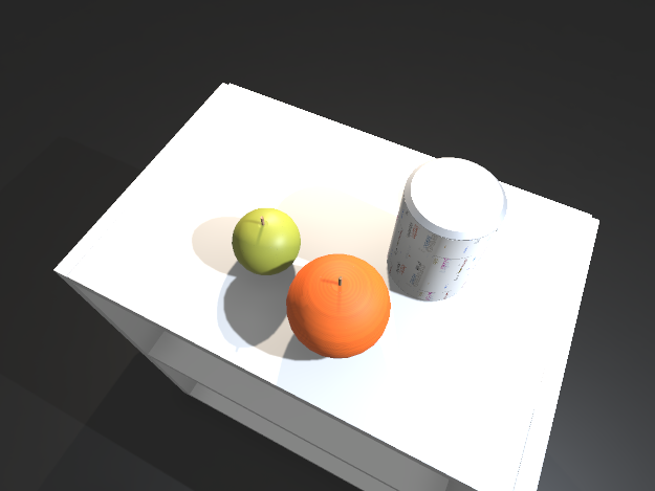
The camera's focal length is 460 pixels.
- How far back from the lens is the can at pixel (443, 226)?
- That's 0.317 metres.
- Which one's further back, the spot at (104, 472) or the spot at (546, 35)?
- Probably the spot at (546, 35).
- Range to the spot at (310, 308)?
- Its depth is about 0.330 metres.
- Along the viewing direction, how far away is the spot at (179, 285)?
- The camera is 0.413 metres from the spot at (179, 285).
- Please tell me whether the spot at (223, 70) or the spot at (406, 338) is farther from the camera.
- The spot at (223, 70) is farther.
- Measure how far the can at pixel (443, 226) and the spot at (310, 308) are from each other.
- Approximately 0.109 metres.
- Report the depth value at the spot at (630, 221).
- Depth: 1.024 metres.
